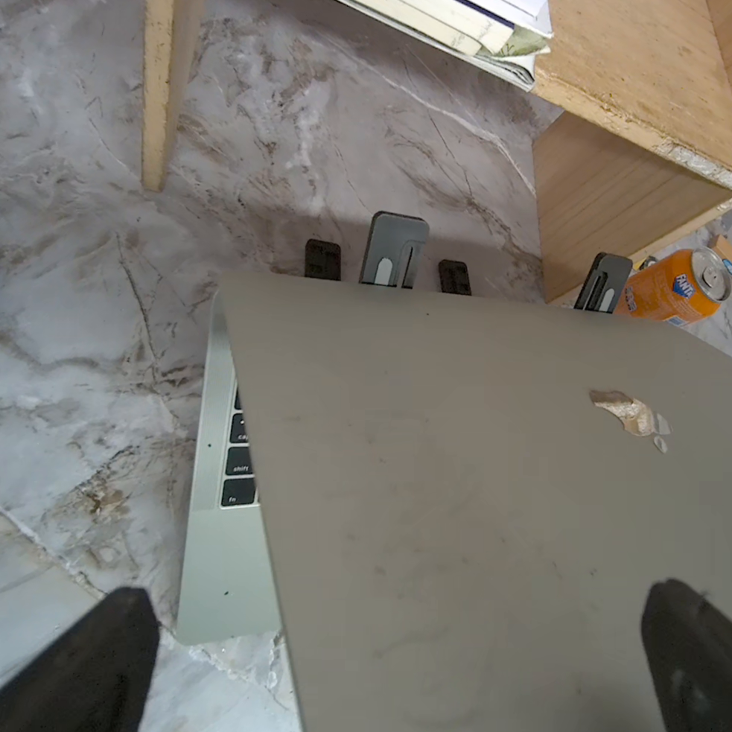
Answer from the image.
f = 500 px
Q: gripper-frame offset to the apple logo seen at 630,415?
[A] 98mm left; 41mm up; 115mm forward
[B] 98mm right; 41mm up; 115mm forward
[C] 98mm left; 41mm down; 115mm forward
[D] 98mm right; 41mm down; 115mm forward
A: [D]
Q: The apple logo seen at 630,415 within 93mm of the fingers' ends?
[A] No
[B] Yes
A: [A]
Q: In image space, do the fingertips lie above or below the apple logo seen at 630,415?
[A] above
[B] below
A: [B]
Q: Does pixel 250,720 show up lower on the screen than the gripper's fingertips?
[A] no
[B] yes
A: [B]
